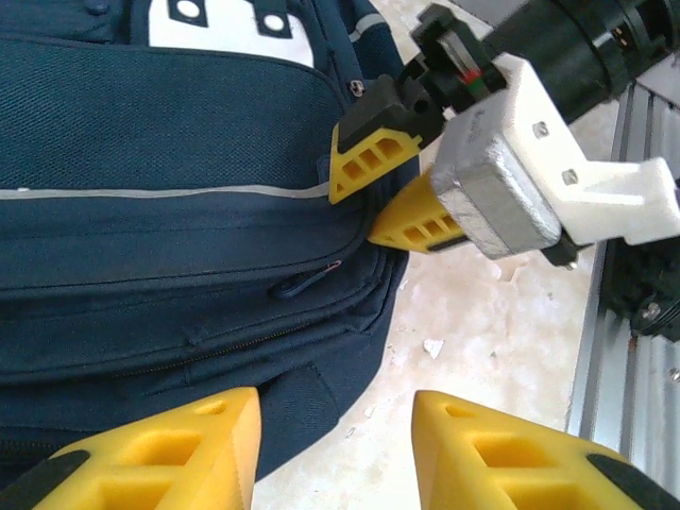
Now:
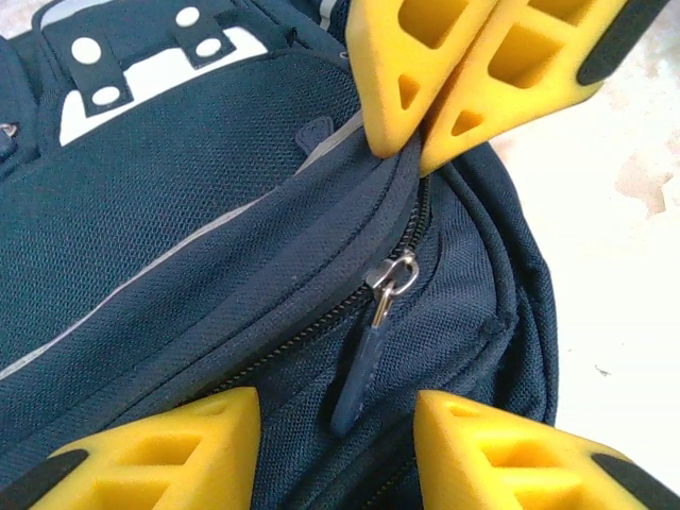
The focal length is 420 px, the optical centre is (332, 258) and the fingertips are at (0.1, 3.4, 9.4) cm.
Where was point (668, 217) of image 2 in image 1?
[509, 286]
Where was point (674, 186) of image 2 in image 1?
[522, 270]
